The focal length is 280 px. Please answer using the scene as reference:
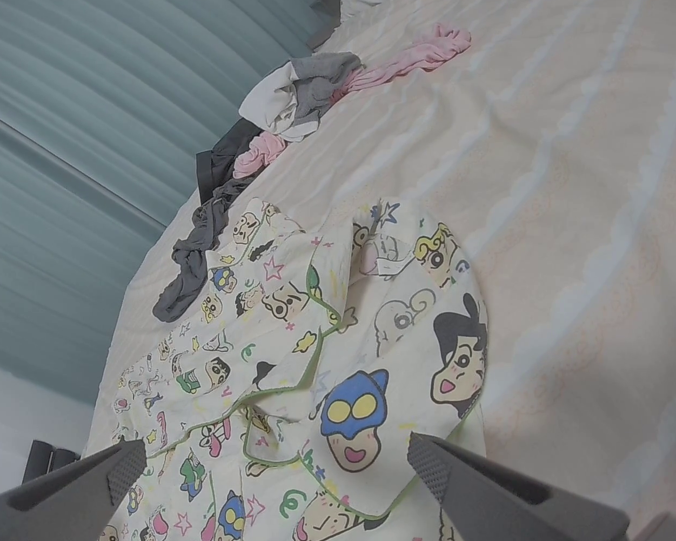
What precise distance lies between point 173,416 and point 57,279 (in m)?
1.705

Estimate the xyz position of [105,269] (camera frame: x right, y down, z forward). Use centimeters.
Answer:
(-134.1, -4.2, 127.7)

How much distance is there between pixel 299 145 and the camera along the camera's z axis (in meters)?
0.513

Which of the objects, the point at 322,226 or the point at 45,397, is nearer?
the point at 322,226

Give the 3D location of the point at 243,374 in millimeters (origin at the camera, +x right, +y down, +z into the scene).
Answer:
(-87, 98, 241)

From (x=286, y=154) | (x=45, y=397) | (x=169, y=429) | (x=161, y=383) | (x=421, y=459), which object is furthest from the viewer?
(x=45, y=397)

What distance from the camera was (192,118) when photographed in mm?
1222

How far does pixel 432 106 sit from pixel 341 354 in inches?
11.00

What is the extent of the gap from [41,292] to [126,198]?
2.803 feet

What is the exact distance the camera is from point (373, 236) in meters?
0.234

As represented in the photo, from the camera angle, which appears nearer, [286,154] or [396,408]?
[396,408]

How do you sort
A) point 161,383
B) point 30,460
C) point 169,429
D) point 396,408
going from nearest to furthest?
point 396,408
point 169,429
point 161,383
point 30,460

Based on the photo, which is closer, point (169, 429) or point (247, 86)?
point (169, 429)

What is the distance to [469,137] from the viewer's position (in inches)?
9.36

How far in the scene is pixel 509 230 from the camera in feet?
0.567

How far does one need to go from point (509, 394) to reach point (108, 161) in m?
1.678

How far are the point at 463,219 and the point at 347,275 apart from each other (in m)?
0.094

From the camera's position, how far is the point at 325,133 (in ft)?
1.520

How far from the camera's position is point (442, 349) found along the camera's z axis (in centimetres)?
12.8

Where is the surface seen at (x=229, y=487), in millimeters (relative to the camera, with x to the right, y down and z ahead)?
(-79, 174, 173)

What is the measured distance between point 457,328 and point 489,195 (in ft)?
0.384

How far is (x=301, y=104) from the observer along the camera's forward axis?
50.9 cm

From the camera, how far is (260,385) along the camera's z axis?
0.200m
